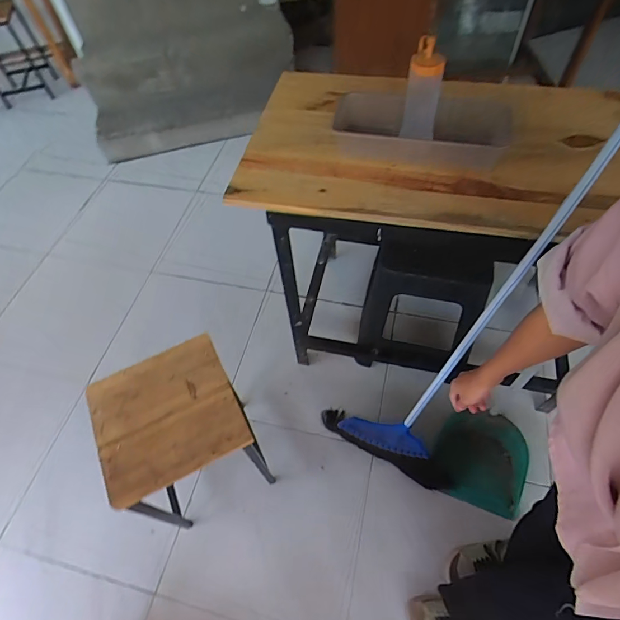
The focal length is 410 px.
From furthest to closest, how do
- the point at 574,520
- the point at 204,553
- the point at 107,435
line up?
the point at 204,553, the point at 107,435, the point at 574,520

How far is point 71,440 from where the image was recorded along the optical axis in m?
1.27

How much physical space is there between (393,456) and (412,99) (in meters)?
0.91

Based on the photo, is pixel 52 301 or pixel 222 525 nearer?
pixel 222 525

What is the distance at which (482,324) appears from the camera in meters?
0.84

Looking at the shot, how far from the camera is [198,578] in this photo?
3.465ft

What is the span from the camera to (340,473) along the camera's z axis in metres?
1.24

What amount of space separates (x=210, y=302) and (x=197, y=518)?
76.9cm

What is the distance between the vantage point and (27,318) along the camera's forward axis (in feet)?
5.08

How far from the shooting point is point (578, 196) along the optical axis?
65.4cm

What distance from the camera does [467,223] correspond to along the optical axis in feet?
2.45

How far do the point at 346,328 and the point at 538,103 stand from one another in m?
0.84

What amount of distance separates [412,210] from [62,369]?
1.43 m

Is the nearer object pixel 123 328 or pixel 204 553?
pixel 204 553

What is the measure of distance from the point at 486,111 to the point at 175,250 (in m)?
1.28

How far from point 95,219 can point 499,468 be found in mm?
1805

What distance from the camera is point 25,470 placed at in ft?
4.20

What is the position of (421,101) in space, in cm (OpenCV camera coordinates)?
(22.8, -42.5, 83.3)

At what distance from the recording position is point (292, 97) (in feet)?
3.42

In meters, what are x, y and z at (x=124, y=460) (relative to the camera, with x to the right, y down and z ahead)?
(-0.366, 0.298, 0.805)

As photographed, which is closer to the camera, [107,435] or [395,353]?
[107,435]

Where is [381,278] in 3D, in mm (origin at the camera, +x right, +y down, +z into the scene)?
(185, -80, 1050)

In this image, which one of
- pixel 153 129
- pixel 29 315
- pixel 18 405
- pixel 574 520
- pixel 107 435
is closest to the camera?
pixel 574 520
